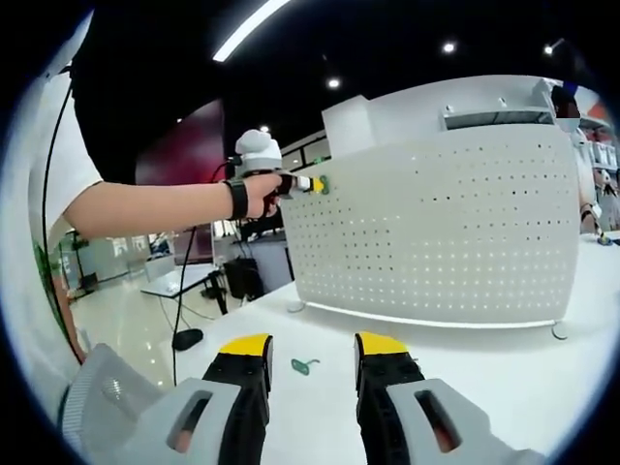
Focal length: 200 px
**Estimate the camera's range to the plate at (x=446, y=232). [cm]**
Somewhere near 30.8 centimeters.

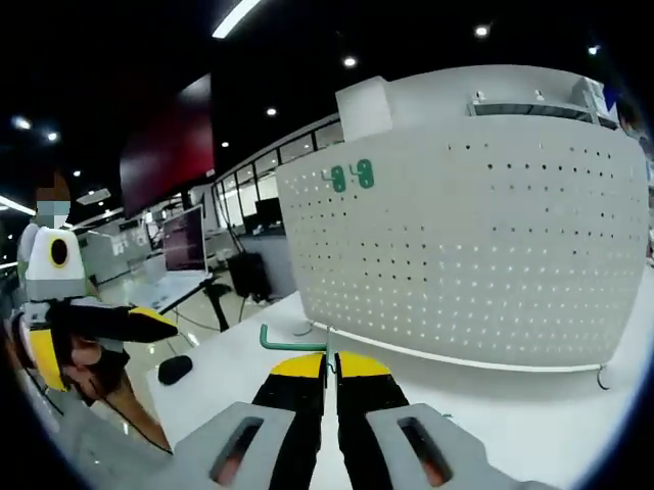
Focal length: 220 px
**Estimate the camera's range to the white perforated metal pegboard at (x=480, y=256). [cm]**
Somewhere near 23.5 centimeters.

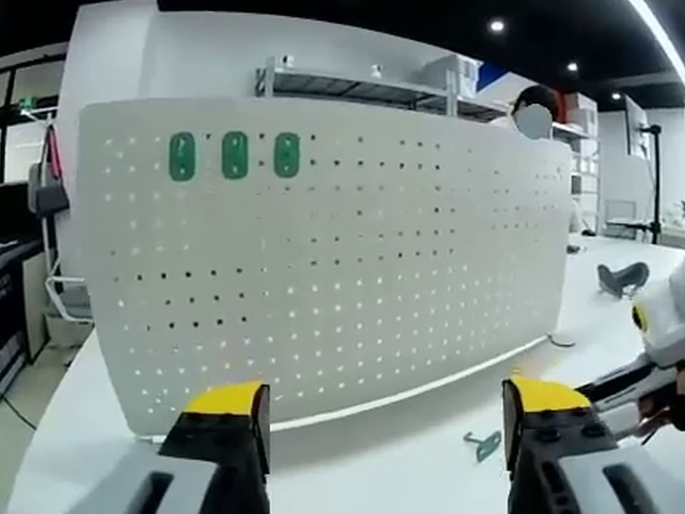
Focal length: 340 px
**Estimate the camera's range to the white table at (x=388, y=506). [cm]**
Somewhere near 25.4 centimeters.

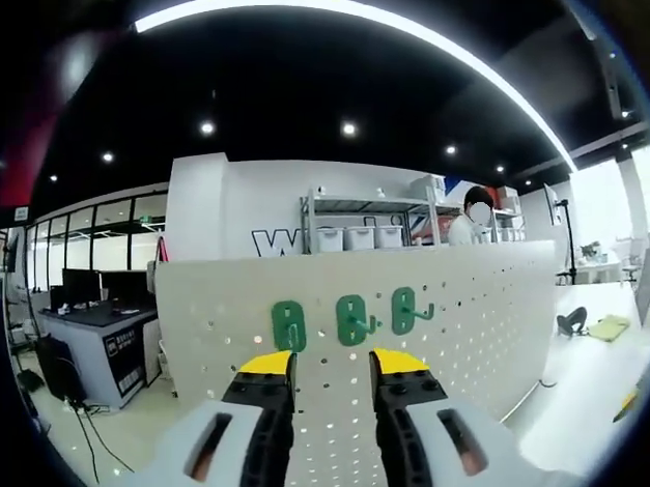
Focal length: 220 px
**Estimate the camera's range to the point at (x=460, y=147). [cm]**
Somewhere near 291.0 centimeters.

